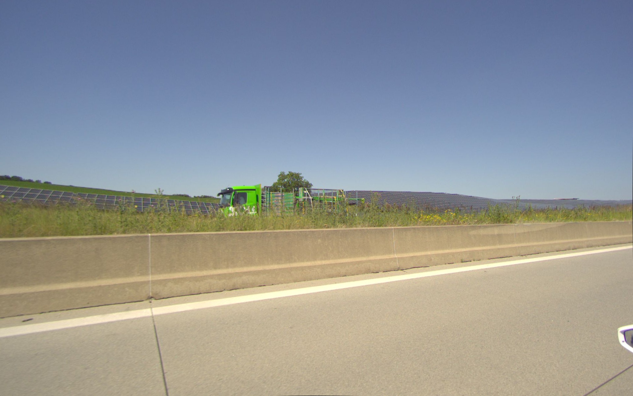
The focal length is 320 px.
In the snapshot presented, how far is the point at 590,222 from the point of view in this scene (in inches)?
509

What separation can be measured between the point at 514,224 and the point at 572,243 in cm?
367

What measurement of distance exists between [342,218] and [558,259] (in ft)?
19.8

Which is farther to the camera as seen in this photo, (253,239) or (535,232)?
(535,232)

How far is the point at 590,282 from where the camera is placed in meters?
6.27

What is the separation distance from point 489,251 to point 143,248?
8.66m

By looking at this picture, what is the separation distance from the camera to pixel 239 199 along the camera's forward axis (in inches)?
304

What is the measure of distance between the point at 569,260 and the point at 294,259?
7.54 meters

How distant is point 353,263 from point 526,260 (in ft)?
16.2

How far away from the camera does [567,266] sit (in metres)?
7.88

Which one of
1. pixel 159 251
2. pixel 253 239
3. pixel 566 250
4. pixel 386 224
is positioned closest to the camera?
pixel 159 251

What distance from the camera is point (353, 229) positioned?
6939mm

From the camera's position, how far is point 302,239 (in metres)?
6.31

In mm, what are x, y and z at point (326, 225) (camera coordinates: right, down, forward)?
(167, 532, 7134)

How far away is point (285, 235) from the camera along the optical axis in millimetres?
6133

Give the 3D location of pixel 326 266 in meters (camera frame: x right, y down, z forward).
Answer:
(0.15, 1.25, 6.44)

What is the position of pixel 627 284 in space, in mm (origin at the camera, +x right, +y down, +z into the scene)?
(5803, 1518, 6104)

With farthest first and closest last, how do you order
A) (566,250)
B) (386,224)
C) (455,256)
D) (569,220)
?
1. (569,220)
2. (566,250)
3. (455,256)
4. (386,224)

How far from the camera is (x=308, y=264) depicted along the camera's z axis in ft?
20.4

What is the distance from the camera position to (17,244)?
4.18 m

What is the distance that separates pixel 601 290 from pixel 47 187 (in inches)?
2075

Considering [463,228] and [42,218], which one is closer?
[42,218]

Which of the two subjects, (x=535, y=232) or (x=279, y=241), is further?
(x=535, y=232)
